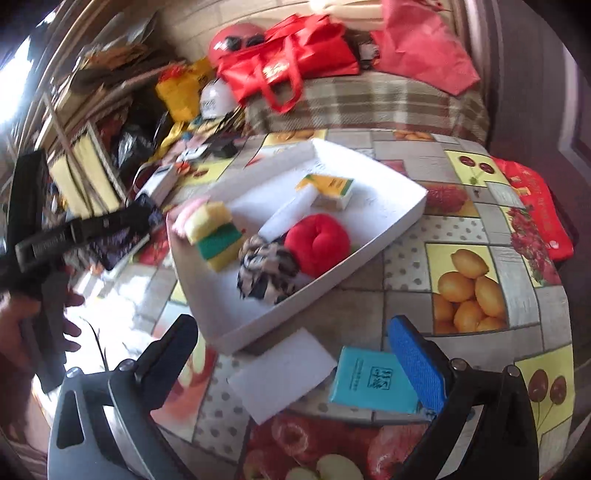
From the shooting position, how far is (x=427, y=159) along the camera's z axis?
1.137 ft

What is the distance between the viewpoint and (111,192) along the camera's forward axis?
833mm

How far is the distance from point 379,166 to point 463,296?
202mm

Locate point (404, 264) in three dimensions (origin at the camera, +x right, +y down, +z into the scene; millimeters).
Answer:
(125, 16, 233)

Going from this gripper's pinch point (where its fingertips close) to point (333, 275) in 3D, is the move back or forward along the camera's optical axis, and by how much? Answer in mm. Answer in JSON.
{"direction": "forward", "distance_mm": 77}

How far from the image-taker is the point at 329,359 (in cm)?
17.0

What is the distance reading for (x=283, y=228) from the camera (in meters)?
0.24

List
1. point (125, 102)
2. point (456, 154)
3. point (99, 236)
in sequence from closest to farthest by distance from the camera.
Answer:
point (99, 236), point (456, 154), point (125, 102)

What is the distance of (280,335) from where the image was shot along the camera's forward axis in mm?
211

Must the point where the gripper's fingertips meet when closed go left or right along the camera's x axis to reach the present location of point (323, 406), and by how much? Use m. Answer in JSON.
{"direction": "right", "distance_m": 0.025}

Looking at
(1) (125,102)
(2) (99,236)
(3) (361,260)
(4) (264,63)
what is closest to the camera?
(3) (361,260)

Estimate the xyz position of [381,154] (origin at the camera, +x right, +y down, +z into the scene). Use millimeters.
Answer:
(170, -183, 386)

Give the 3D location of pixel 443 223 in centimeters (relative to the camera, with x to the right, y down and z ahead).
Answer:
(19.9, -3.5, 25.3)

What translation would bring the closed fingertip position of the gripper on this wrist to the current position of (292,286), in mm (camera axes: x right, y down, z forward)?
(-2, -2, 86)

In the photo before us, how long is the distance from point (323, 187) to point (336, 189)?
0.02 m

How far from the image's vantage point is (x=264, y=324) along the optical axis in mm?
193

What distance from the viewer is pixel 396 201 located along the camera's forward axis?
0.29m

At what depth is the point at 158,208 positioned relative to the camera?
36.4 cm

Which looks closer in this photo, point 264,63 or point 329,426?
point 329,426

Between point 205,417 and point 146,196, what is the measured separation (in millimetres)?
373

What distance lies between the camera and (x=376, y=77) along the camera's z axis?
0.44m

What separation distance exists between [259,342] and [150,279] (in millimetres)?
206

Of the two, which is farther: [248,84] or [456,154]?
[248,84]

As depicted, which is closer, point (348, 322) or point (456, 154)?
point (348, 322)

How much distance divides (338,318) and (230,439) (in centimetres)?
16.0

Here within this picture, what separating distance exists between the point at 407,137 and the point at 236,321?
1.583 ft

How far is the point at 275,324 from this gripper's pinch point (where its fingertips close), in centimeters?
8.7
